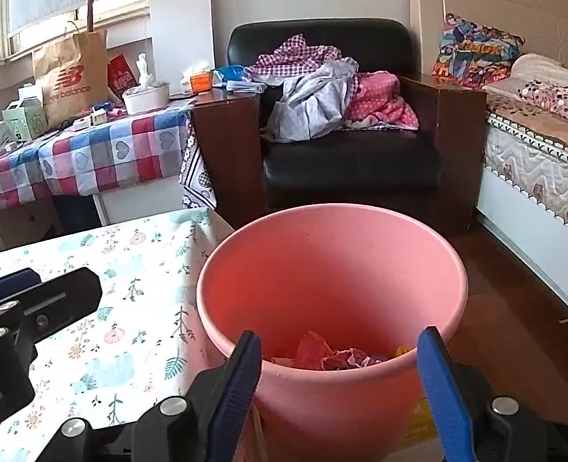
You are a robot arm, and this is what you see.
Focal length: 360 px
If I drew a straight line from the floral cloth at (127,325) to the pink plastic bin at (332,302), how long would it be?
Options: 5.8 inches | 9.0 inches
Answer:
9.0 inches
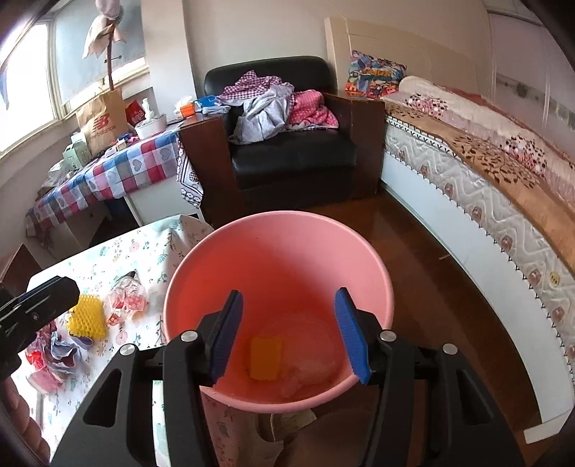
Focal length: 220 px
If I drew a straight line from the spot at (455,328) to the pink bucket at (201,272), how long would it be?
Options: 151.8 inches | 71.1 inches | 15.6 inches | 33.3 inches
Answer:
33.3 inches
